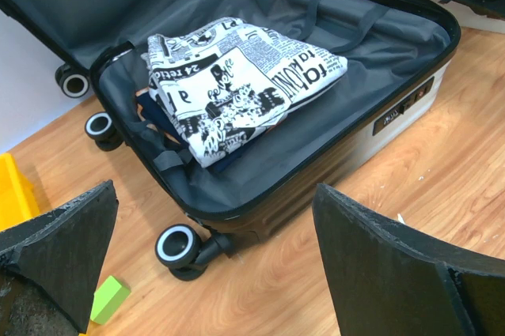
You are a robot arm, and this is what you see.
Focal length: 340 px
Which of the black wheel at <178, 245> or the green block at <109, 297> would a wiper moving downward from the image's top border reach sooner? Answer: the black wheel
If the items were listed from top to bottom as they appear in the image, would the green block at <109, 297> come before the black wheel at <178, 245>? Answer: no
